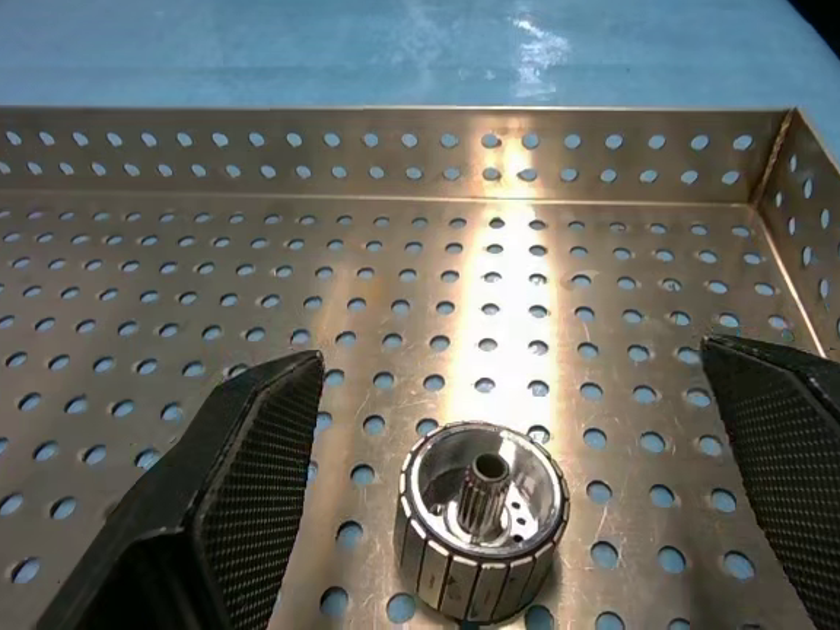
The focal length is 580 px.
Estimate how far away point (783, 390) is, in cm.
7.9
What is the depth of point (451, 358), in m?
0.178
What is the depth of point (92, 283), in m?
0.205
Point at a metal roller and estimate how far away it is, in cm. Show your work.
Location: (483, 498)
Edge pixels: (400, 496), (555, 548)
Size in the image = √((555 - 400)² + (548 - 496)²) = 163 px
Physical size ≈ 3.3 cm
Depth = focal length × physical size / size in the image = 580 × 3.3 / 163 = 11.7 cm
